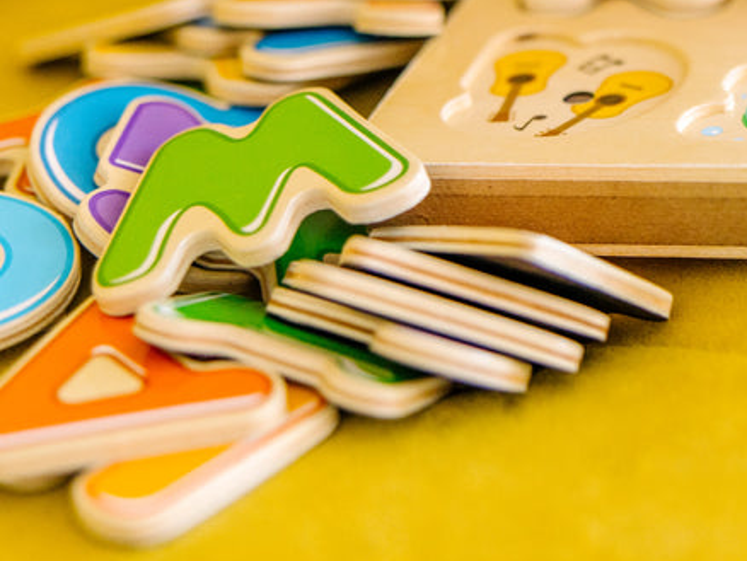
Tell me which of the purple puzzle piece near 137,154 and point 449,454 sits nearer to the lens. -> point 449,454
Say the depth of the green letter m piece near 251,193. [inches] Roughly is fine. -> 12 inches
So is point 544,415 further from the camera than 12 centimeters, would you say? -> yes
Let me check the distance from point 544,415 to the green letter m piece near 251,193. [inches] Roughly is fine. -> 2 inches
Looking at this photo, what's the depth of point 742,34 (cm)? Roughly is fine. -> 36 centimeters
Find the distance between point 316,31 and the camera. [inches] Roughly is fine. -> 15 inches
